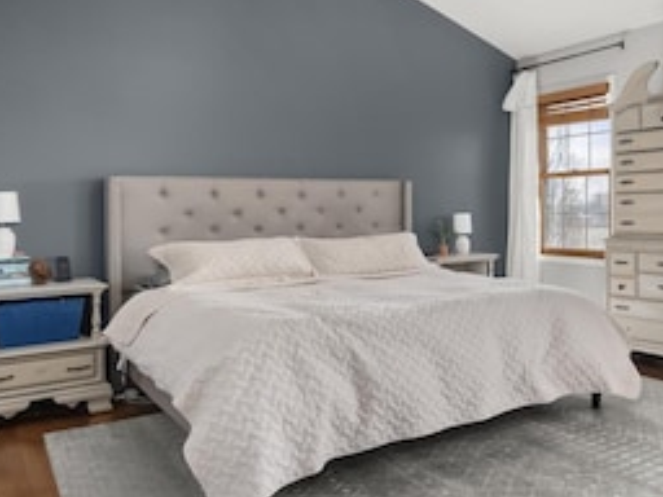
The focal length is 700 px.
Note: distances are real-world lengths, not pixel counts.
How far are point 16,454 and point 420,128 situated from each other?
3424mm

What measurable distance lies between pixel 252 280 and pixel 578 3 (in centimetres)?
304

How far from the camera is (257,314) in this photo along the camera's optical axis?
2947mm

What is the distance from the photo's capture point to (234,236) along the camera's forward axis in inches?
189

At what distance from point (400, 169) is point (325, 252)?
4.34 ft

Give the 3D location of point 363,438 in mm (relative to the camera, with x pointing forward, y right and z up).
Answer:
(2726, 149, -711)

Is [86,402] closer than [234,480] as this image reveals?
No

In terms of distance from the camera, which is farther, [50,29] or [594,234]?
[594,234]

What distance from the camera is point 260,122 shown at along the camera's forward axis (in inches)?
195

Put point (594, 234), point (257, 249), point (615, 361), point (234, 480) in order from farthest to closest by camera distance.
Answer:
point (594, 234), point (257, 249), point (615, 361), point (234, 480)

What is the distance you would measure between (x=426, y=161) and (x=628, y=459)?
3234mm

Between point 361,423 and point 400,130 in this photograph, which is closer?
point 361,423

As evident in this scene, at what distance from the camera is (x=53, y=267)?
175 inches

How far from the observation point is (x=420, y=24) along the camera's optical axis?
18.0ft

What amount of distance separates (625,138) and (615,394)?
6.56ft

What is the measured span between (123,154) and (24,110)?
55cm

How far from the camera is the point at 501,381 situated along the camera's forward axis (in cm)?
301

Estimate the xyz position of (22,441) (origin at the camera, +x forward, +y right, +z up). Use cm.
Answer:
(378, -140, -90)

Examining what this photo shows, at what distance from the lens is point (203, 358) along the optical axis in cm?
281

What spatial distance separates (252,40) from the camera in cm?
488

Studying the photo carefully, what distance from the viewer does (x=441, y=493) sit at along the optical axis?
2664 mm

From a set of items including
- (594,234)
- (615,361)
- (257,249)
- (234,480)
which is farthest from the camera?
(594,234)

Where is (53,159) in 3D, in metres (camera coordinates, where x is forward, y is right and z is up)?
(4.45, -1.53, 0.53)
